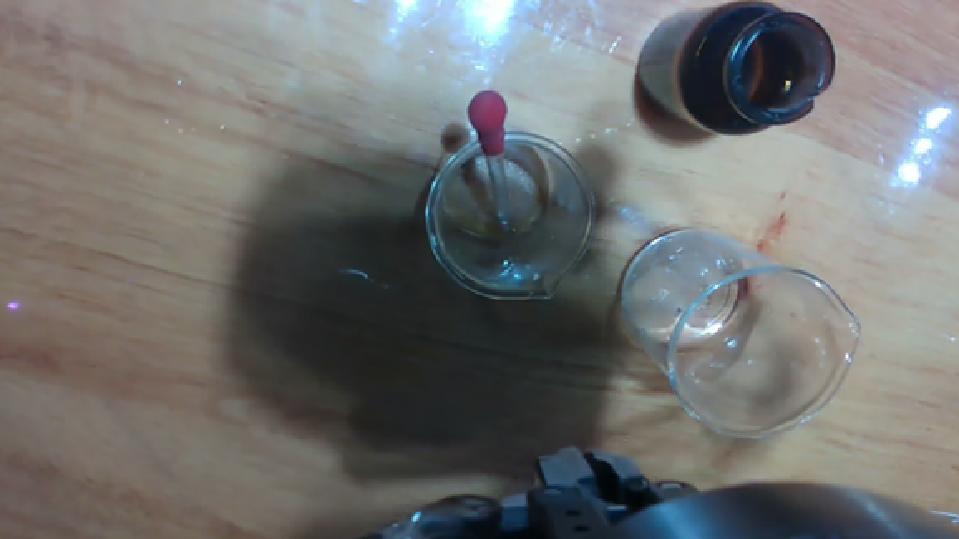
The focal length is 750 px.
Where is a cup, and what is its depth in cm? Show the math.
Location: (745, 325)
Opposite edges: (622, 282), (837, 389)
Span in the image = sqrt((837 - 622)**2 + (389 - 282)**2) = 240 px
Actual span ~ 14.0 cm
Depth = focal length * actual span / span in the image = 750 * 14.0 / 240 = 43.8 cm
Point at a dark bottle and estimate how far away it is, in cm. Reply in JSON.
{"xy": [737, 58], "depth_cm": 28.9}
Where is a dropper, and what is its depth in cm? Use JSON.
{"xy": [486, 110], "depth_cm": 27.0}
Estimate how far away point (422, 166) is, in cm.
39.5
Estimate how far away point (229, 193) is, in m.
0.395
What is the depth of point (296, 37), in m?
0.374
